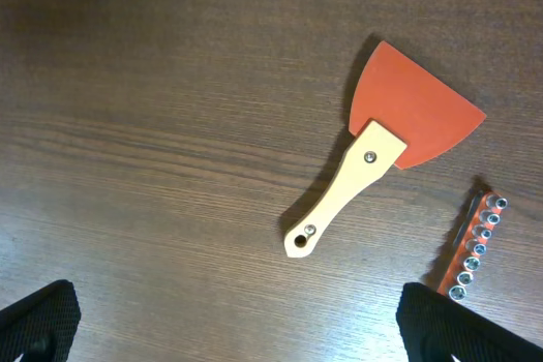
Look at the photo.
Should the operator aim the camera further left or right to frame the tan wooden handle at x=376, y=148 in the middle?
[1] right [2] left
Answer:
1
Suppose the tan wooden handle at x=376, y=148 gets nudged to the right in the picture; would it end up more centred?
[1] yes [2] no
Answer:
2
If the image were cropped to keep only x < width / 2, would the red scraper at x=414, y=118 be cut out?
[1] yes [2] no
Answer:
1
